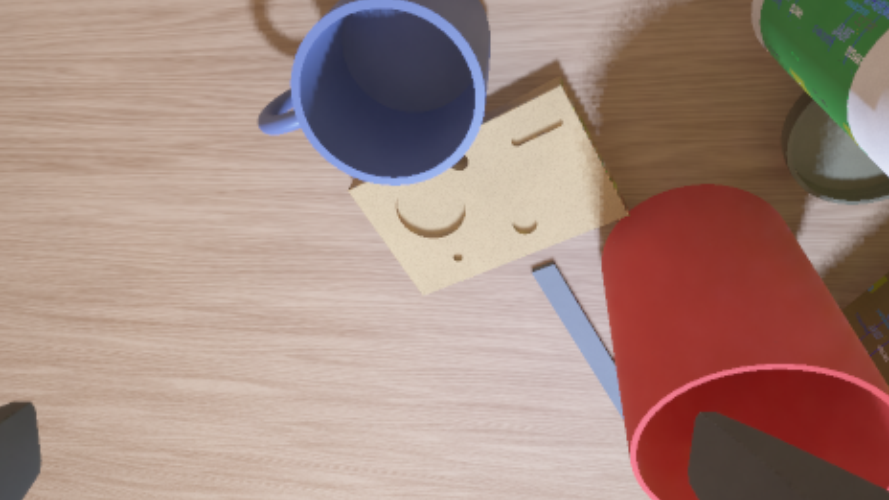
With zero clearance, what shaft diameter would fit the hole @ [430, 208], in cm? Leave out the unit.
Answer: 4
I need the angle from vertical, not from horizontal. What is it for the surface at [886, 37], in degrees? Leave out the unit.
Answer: 0
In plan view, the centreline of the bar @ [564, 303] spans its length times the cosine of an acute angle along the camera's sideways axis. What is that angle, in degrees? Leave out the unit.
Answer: 60
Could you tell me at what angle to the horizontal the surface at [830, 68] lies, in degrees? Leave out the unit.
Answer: 90
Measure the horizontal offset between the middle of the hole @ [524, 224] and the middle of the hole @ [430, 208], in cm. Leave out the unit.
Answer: 6
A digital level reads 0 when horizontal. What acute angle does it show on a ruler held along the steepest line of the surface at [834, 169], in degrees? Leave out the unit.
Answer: 0
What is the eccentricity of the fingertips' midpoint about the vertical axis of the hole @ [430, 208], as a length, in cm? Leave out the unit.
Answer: 13
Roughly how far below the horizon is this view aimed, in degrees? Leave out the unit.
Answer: 55
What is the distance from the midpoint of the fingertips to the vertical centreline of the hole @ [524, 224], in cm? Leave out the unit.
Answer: 14
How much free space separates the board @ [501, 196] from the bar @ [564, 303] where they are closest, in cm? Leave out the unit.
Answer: 2
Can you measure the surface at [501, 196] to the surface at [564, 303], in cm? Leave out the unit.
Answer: 10
